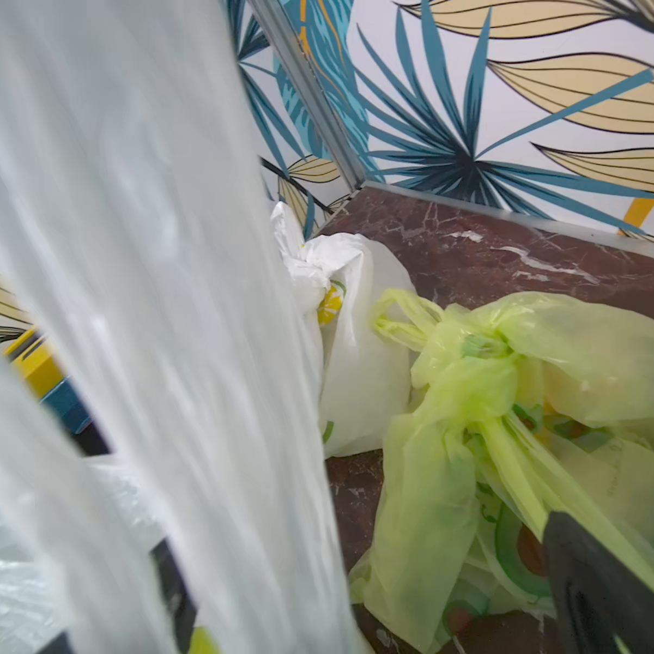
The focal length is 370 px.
Query: Side offset from my fingertips to the yellow-green bag @ (596,350)? Roughly is fine.
Result: About 118 millimetres to the right, I think.
Query: Forward distance along the approach axis, fingertips to the yellow-green bag @ (596,350)? Roughly is fine.
Result: 108 millimetres in the pointing direction.
